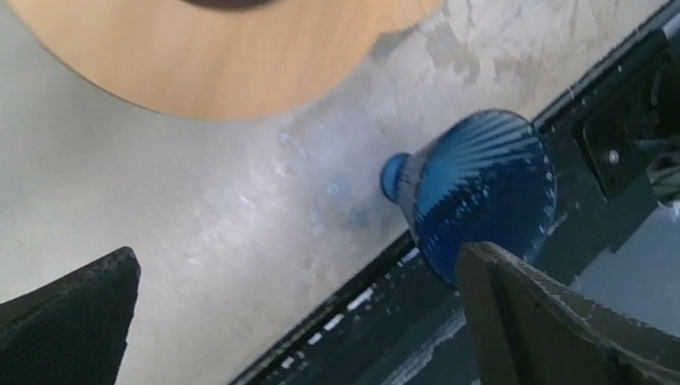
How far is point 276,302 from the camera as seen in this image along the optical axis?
1.067 ft

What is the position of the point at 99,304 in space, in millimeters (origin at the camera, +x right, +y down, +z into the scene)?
(-51, 24, 121)

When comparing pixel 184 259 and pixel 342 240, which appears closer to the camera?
pixel 184 259

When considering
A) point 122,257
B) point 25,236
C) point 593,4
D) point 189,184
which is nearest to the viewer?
point 122,257

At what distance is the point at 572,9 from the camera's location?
40.3 cm

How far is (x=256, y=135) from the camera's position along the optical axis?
0.305m

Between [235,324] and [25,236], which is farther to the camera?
[235,324]

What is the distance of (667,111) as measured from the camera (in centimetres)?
42.1

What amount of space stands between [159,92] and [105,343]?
0.204 ft

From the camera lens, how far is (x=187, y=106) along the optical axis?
146mm

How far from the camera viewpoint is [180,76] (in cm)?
14.5

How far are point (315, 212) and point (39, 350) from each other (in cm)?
23.7

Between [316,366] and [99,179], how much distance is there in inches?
6.37

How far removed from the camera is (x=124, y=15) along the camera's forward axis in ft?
0.447

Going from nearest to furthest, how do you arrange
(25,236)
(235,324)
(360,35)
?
(360,35)
(25,236)
(235,324)

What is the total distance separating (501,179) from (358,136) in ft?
0.291

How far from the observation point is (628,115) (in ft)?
1.388

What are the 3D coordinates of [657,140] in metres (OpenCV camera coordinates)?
(0.242, -0.040, 0.426)

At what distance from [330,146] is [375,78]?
1.96 inches

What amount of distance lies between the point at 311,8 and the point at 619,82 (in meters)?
0.352

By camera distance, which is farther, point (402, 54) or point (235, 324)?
point (402, 54)

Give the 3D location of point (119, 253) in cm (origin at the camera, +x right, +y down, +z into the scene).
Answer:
(-5.3, 1.5, 13.5)

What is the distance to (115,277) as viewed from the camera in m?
0.128
